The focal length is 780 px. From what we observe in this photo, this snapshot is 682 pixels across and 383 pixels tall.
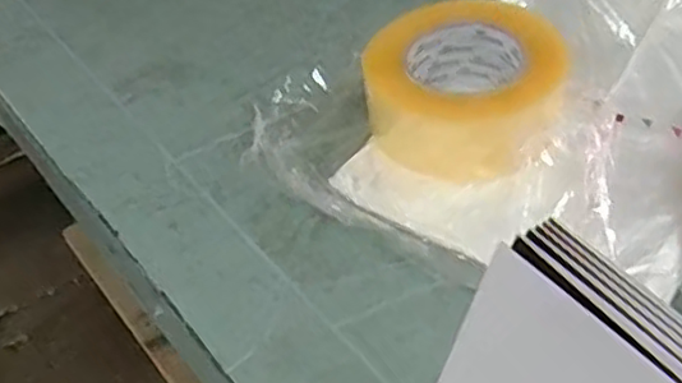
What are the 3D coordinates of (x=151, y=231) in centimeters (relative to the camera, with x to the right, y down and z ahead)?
(-12.5, 2.7, 52.0)

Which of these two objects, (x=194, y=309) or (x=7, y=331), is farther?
(x=7, y=331)

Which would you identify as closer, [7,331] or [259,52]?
[259,52]

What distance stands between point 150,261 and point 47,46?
29.3 centimetres

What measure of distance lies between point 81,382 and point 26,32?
37.89 inches

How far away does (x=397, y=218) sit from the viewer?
487 millimetres

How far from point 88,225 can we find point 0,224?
4.077 feet

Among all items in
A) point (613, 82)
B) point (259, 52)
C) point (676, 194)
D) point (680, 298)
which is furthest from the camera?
point (259, 52)

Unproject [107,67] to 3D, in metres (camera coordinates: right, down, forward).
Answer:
(-0.195, -0.104, 0.667)

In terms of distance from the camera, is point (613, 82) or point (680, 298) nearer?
point (680, 298)

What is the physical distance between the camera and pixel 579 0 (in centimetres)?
62.1

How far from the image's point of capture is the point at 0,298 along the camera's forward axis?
1.612 m

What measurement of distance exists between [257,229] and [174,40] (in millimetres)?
232

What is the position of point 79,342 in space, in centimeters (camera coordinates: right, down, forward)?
(-50.8, 29.5, 152.6)

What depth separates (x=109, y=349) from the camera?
150.2 cm

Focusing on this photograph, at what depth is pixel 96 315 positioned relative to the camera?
5.017 ft

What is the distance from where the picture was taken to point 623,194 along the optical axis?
48.5 centimetres

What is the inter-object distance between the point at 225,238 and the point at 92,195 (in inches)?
4.38

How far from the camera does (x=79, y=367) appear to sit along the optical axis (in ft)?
4.955

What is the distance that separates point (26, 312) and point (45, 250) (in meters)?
0.131

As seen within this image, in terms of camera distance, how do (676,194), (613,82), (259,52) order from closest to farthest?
(676,194)
(613,82)
(259,52)

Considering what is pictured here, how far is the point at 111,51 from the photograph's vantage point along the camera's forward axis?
67.8cm

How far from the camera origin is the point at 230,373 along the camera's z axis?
0.440 meters
